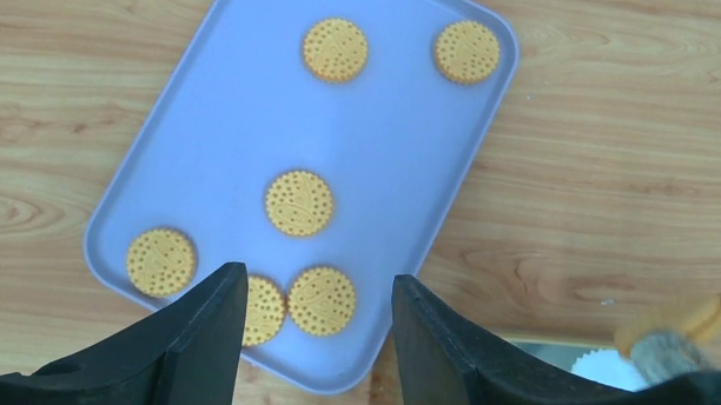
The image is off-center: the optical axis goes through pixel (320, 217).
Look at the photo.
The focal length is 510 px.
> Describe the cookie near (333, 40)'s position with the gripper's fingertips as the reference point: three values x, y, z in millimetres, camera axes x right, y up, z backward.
(11, 150, -229)
